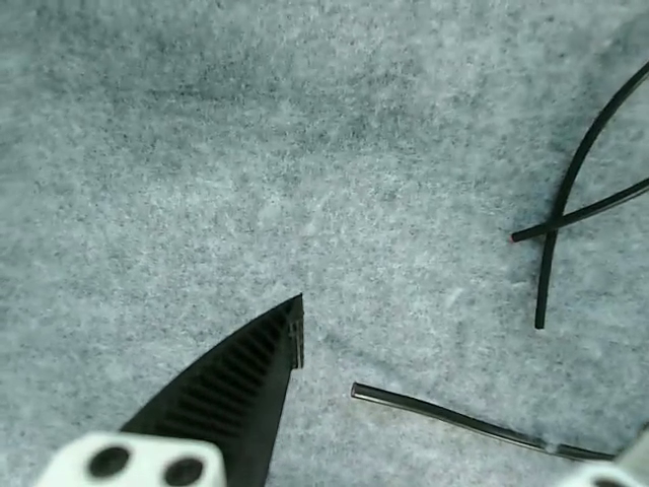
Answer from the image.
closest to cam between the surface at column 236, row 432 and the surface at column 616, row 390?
The surface at column 236, row 432
